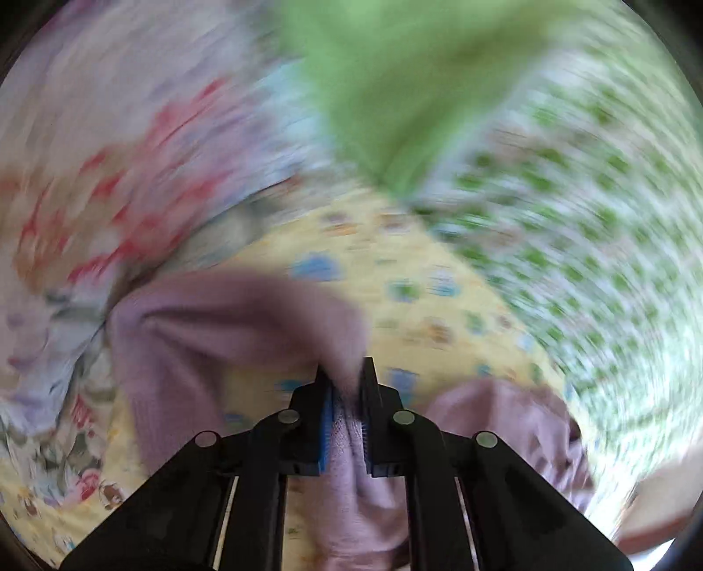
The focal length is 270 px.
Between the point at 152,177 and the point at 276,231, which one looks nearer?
the point at 152,177

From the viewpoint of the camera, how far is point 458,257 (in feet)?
0.95

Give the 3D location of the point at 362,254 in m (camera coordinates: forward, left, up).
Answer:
(0.251, -0.015, 0.038)

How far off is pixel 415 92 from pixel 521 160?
0.11 meters

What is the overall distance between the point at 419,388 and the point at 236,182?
0.24 meters

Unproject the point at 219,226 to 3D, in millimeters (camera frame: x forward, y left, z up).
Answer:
(208, 108, 59)

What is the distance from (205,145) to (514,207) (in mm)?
276

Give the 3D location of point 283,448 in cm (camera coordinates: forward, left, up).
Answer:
(6.9, 1.8, -4.4)

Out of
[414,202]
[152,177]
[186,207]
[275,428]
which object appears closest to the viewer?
[275,428]

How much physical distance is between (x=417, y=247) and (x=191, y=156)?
0.23 m

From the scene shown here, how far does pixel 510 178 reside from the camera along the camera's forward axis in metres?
0.20

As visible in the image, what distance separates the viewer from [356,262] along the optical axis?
0.25 metres

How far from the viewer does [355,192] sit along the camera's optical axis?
0.899 ft

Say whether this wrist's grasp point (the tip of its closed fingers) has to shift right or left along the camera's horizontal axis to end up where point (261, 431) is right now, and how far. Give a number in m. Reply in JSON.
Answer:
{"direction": "left", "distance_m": 0.025}

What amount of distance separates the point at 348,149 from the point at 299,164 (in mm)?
58

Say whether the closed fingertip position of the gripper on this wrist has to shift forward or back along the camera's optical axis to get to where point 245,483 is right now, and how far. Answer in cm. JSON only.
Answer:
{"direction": "back", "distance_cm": 7.8}

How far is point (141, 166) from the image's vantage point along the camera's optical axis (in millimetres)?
128

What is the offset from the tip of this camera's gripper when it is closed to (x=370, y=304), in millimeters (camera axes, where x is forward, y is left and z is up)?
(105, -21, 27)

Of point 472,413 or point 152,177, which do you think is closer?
point 152,177

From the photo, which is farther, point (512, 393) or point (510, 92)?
point (512, 393)

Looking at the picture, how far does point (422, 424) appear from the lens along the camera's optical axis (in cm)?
7.4

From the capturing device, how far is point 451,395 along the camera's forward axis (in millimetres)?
207

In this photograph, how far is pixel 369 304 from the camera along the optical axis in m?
0.23

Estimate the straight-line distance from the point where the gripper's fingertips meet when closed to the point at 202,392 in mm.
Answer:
97

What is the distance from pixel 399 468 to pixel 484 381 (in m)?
0.19

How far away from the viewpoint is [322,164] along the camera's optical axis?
0.900 ft

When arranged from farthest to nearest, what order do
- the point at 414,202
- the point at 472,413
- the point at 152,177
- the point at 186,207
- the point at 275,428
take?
the point at 414,202, the point at 472,413, the point at 186,207, the point at 152,177, the point at 275,428
